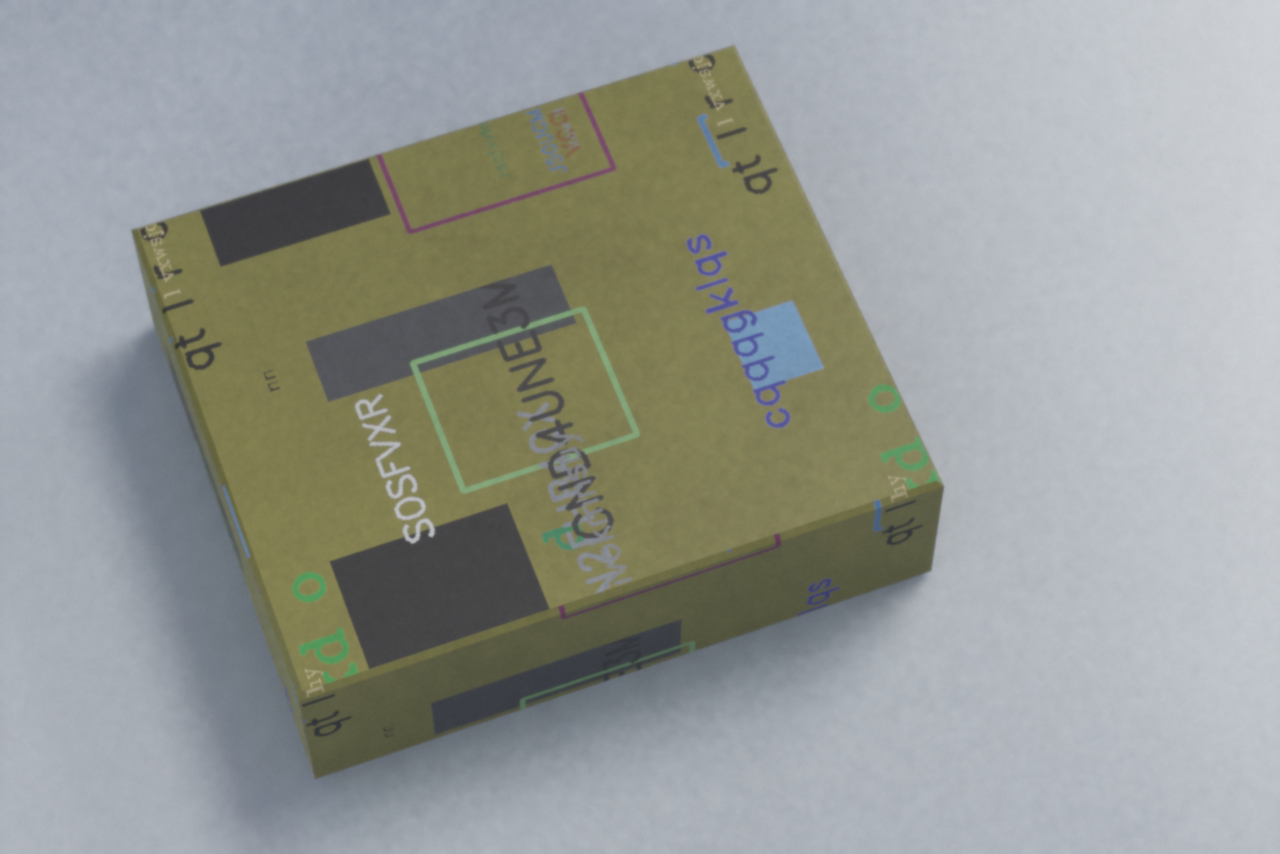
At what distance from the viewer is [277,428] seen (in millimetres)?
450

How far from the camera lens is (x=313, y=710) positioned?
1.426 ft

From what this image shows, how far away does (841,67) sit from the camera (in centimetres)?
50.9

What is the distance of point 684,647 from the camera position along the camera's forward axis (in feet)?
1.505

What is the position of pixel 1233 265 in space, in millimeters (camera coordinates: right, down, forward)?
(84, -23, 492)

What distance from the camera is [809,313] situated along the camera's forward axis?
45.8 cm

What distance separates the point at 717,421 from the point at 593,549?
0.025 m

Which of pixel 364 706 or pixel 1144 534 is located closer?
pixel 364 706

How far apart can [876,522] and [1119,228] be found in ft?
0.239

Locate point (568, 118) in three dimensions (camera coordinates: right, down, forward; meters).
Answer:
(-0.010, -0.042, 0.474)

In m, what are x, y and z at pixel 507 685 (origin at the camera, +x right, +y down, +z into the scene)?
(-0.017, 0.034, 0.449)

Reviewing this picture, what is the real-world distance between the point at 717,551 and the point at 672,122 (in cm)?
6.6

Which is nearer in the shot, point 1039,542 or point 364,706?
point 364,706

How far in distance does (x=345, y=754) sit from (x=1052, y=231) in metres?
0.128

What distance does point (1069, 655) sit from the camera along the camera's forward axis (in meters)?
0.461

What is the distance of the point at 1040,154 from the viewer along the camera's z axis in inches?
19.73

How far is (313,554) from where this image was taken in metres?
0.441

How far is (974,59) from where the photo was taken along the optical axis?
20.06 inches

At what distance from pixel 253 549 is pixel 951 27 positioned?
0.462ft

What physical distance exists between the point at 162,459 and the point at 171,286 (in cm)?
2.8
